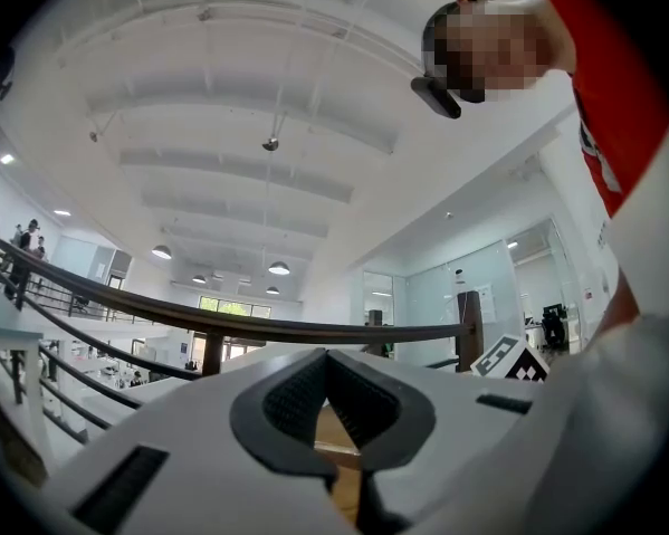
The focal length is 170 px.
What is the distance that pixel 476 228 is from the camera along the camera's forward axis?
8.747 feet

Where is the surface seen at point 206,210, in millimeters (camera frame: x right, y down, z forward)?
(-3352, -1515, 3626)

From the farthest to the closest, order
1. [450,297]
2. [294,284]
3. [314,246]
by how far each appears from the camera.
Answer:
1. [294,284]
2. [314,246]
3. [450,297]

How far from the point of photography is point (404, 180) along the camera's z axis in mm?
2040

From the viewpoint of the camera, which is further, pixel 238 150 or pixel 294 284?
pixel 294 284

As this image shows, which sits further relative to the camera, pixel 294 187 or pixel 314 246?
pixel 314 246

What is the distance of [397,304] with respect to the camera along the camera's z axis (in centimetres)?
410.1

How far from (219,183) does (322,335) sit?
4.038 metres

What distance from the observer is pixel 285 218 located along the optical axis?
4363 mm

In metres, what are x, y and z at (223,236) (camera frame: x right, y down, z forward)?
(-3.519, -1.013, 4.725)

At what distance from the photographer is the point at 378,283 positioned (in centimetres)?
425.4

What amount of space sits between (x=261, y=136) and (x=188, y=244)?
4.813 meters

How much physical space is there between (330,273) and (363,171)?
2.434 m

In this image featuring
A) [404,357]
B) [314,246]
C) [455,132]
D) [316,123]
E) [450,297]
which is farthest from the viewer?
[314,246]

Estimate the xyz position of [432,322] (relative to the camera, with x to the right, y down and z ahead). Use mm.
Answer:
(2210, 1220, 3398)

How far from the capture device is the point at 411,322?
393.6 centimetres

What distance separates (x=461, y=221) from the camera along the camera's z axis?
2.892 meters

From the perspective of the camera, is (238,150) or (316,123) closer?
(316,123)

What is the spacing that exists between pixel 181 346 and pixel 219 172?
8235 mm

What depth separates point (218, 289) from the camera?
606.8 cm

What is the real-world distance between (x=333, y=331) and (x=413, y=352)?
403.0 centimetres

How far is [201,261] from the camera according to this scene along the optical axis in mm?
5857

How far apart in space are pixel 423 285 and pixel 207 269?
7771 mm
